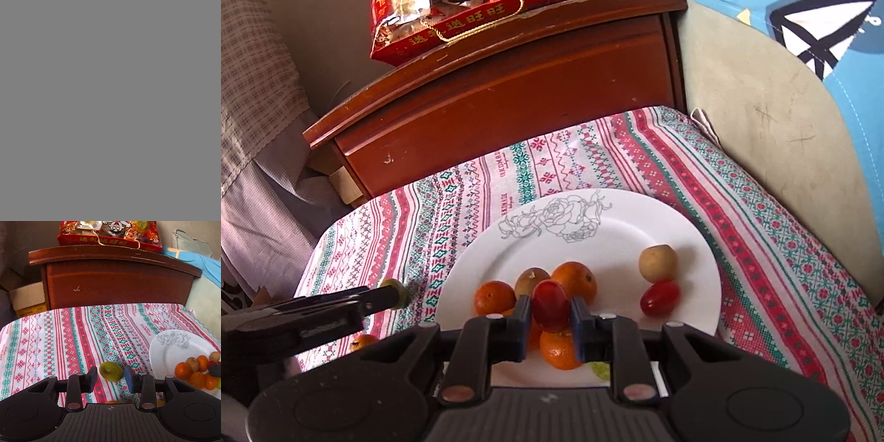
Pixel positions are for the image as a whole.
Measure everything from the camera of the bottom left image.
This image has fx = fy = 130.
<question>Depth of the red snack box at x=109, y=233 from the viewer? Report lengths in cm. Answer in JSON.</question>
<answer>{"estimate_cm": 34.6}</answer>
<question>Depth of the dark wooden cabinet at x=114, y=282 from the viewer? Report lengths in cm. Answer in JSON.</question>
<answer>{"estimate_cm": 28.0}</answer>
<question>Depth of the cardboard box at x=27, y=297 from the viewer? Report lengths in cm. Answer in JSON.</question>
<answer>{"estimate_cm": 33.4}</answer>
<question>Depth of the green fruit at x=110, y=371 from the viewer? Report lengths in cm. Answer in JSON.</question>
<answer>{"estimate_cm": 17.2}</answer>
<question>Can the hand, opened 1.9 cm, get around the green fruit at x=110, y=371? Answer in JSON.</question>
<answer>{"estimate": false}</answer>
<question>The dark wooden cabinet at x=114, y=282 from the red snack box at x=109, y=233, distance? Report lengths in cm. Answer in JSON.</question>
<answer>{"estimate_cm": 26.3}</answer>
